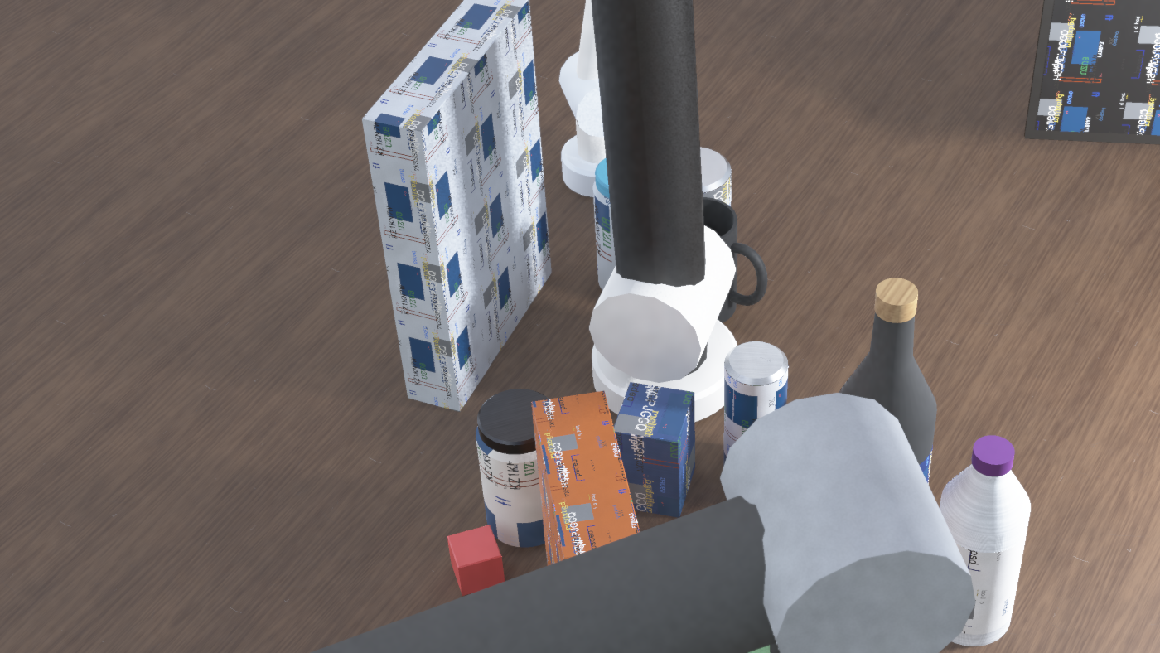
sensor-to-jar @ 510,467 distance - 1.42 m.
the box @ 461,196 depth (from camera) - 1.51 m.
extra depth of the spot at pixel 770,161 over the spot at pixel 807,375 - 0.25 m.
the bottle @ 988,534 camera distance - 1.30 m.
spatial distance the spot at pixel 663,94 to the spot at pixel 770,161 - 0.52 m.
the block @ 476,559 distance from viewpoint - 1.44 m.
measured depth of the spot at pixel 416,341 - 1.58 m.
